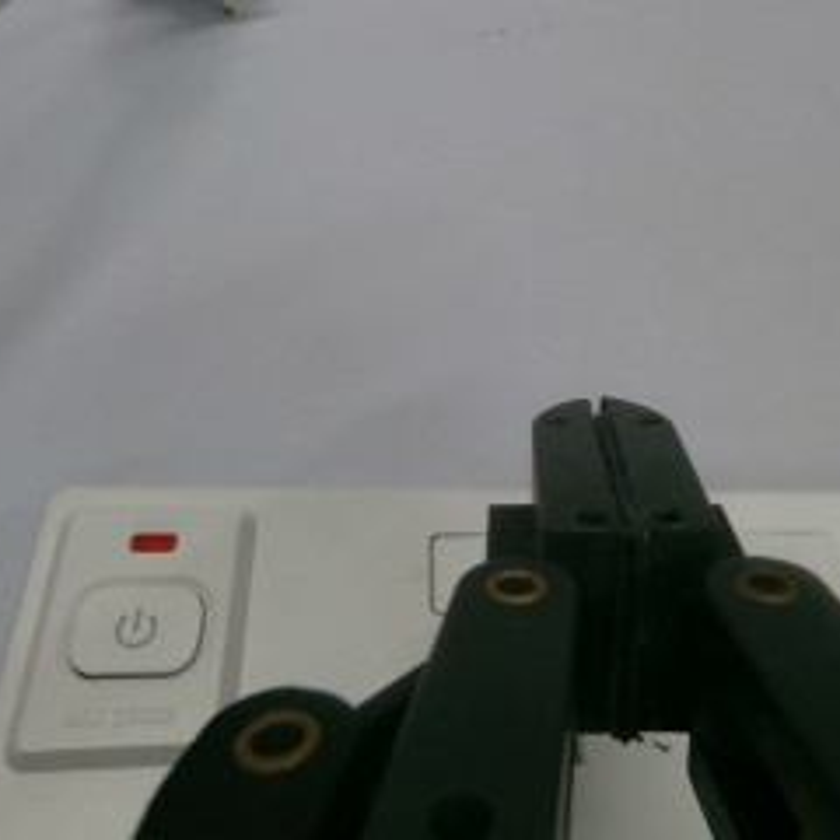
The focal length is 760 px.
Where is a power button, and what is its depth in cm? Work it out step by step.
Position in the image: (138, 621)
Edges: (75, 630), (201, 630)
Apparent span = 201 - 75 = 126 px
True span ≈ 1.7 cm
Distance from the camera = focal length · true span / apparent span = 760 · 1.7 / 126 = 10.3 cm
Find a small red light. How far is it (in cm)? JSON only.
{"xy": [148, 544], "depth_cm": 11.8}
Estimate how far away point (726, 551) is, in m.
0.079
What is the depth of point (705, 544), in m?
0.078
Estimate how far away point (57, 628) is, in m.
0.110
